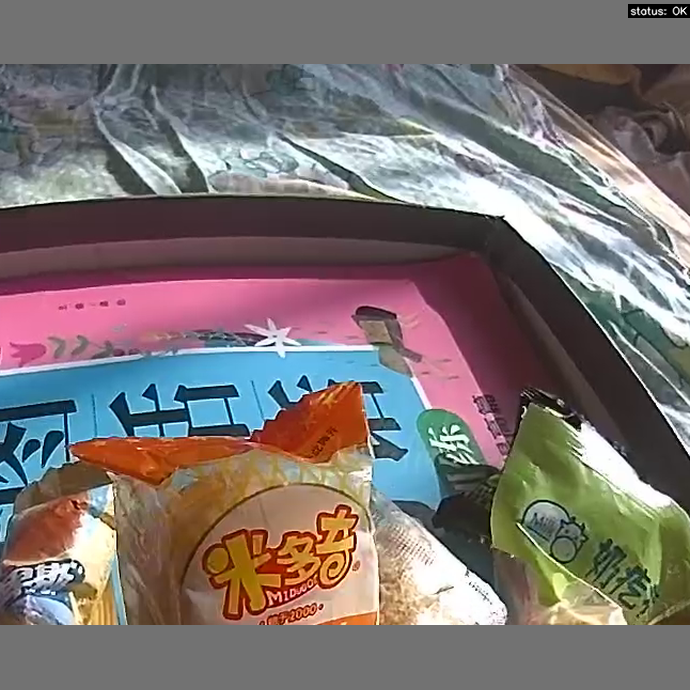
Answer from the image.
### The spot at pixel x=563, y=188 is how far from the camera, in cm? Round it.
48 centimetres.

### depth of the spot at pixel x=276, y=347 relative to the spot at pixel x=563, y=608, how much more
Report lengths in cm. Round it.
9 centimetres.

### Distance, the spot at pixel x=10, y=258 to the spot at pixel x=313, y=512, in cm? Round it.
18 centimetres.

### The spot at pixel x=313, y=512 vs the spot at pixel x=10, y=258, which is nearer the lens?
The spot at pixel x=313, y=512.

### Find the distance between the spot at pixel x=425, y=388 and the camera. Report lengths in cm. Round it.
23 centimetres.

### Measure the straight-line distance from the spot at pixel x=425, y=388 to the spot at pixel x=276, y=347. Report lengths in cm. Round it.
5 centimetres.

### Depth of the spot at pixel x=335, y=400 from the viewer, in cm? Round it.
12 centimetres.

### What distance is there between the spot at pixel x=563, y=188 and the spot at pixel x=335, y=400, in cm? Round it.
42 centimetres.

